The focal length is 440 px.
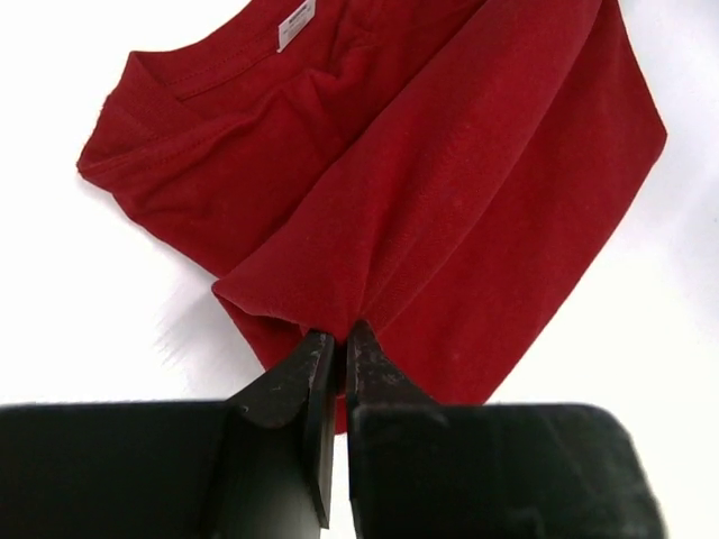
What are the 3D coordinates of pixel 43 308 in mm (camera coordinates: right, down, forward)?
(-144, 15, 196)

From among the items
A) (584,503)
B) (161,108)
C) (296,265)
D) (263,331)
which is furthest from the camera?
(161,108)

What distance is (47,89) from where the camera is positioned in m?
0.197

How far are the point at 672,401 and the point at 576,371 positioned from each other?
0.319 feet

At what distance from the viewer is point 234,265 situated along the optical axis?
0.682 ft

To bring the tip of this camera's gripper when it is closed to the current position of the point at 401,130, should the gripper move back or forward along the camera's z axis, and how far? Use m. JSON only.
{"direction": "forward", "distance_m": 0.027}

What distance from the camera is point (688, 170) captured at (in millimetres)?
331

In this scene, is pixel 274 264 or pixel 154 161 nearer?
pixel 274 264

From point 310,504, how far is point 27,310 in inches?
7.52

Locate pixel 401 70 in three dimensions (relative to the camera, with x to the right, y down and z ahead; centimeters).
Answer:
(2.1, -11.0, 23.3)

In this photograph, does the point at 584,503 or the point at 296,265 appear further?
the point at 296,265

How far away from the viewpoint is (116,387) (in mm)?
205

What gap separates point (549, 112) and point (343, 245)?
0.172 metres

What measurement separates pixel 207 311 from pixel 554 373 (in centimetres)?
22.1

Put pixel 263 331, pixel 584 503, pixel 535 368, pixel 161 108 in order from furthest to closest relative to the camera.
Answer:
1. pixel 535 368
2. pixel 161 108
3. pixel 263 331
4. pixel 584 503

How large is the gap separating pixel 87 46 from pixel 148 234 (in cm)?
9.0

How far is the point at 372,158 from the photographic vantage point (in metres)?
0.172

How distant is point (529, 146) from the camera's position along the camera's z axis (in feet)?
0.809

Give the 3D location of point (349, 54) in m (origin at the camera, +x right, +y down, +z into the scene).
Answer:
(-0.007, -0.117, 0.231)

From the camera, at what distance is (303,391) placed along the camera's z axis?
8.3 centimetres

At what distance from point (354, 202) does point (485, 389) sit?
133mm

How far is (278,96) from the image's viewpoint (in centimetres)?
22.4

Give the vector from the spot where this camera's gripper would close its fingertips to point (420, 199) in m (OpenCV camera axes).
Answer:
(0.028, -0.045, 0.016)

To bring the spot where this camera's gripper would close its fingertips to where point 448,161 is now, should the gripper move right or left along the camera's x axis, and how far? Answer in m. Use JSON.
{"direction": "right", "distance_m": 0.039}

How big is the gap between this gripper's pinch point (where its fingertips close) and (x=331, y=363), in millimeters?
45

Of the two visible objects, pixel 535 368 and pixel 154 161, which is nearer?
pixel 154 161

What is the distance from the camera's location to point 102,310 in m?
0.203
